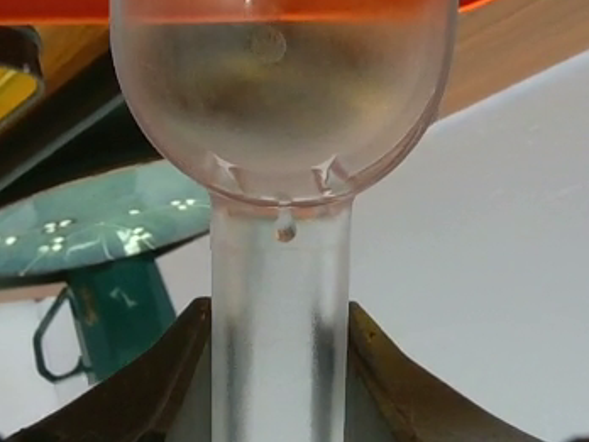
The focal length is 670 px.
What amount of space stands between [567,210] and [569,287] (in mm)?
55

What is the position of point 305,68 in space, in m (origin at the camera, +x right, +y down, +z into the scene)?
(0.002, -0.023, 0.100)

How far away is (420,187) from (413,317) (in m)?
0.11

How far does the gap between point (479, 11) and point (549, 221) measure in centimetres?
20.6

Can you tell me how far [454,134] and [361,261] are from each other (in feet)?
0.43

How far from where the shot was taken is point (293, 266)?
0.358 ft

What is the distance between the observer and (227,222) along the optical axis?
4.22 inches

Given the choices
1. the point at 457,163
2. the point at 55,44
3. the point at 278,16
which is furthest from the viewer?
the point at 457,163

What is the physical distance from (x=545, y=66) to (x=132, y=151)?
30.4cm

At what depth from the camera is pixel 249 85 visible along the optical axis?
0.328ft

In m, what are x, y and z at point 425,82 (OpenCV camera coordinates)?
(0.020, -0.021, 0.102)

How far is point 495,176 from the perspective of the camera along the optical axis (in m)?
0.51

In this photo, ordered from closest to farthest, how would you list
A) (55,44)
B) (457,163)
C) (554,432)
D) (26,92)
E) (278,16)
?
(278,16), (26,92), (55,44), (554,432), (457,163)

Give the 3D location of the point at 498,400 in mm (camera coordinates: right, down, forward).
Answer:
(155, 137, 507)

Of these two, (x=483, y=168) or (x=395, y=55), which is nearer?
(x=395, y=55)

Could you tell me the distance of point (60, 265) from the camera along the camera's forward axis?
481 millimetres

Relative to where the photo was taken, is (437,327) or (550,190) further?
(437,327)

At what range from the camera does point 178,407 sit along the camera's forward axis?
0.09 meters

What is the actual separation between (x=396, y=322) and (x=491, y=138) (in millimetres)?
167

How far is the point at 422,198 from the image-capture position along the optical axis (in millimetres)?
543

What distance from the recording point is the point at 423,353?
54.1 centimetres

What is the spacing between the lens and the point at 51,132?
0.906ft

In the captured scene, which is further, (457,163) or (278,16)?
(457,163)
